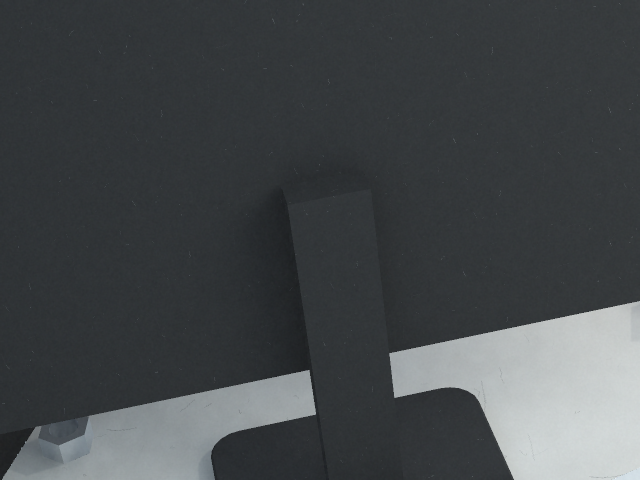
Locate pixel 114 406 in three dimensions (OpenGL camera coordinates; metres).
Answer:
(-0.145, -0.118, -1.008)

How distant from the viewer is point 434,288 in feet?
3.298

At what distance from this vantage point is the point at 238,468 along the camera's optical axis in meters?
1.115

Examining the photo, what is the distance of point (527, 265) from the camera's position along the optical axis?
3.313 feet

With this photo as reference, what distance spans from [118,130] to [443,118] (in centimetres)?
21.1

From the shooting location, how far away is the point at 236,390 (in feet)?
3.977

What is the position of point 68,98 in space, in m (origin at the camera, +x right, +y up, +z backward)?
(-0.155, 0.087, -0.878)

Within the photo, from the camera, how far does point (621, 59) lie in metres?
0.936

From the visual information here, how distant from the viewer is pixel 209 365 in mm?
1004

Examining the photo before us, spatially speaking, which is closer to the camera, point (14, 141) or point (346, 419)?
point (14, 141)

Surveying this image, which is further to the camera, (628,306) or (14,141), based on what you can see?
(628,306)

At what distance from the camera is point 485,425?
112.3cm

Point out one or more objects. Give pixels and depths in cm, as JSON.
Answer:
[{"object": "nut", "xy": [66, 439], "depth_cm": 115.2}]

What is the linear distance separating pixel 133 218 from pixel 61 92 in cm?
10.2

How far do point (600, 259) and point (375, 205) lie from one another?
17.7cm

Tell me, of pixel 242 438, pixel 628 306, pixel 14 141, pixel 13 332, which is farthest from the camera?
pixel 628 306

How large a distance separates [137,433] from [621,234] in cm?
43.4

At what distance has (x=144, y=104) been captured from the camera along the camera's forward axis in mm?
890
